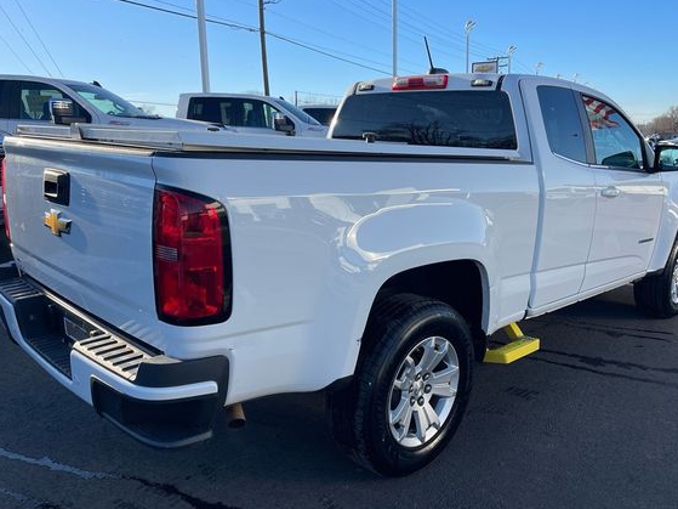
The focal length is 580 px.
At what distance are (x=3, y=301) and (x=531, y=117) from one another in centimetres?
319

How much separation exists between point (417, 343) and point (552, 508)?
94 centimetres

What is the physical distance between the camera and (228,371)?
2.19 metres

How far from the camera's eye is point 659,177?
4658 mm

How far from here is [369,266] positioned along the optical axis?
248 cm

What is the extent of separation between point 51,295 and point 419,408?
1.94 metres

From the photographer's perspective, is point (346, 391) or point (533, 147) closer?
point (346, 391)

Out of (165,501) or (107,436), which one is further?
(107,436)

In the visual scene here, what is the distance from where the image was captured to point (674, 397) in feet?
12.2

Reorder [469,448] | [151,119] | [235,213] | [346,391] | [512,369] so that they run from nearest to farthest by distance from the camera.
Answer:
[235,213] < [346,391] < [469,448] < [512,369] < [151,119]

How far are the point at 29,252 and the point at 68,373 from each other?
38.2 inches

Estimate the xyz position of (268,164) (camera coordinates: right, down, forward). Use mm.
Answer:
(-262, -335, 2184)

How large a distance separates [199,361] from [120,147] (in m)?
0.97

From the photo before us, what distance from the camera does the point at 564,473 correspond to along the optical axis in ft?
9.45

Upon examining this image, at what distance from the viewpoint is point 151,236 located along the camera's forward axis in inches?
84.9

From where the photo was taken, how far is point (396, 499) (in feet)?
8.82

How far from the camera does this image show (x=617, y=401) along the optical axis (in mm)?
3661

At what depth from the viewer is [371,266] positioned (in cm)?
249

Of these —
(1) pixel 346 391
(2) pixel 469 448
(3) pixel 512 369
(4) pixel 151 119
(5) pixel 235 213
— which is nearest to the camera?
(5) pixel 235 213

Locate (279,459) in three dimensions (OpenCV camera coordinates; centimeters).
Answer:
(-30, 105, 302)

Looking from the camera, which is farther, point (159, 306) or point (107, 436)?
point (107, 436)

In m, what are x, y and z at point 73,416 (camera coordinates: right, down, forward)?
(-1.54, 0.94, 3.44)

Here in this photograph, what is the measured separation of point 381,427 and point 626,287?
4.91 meters
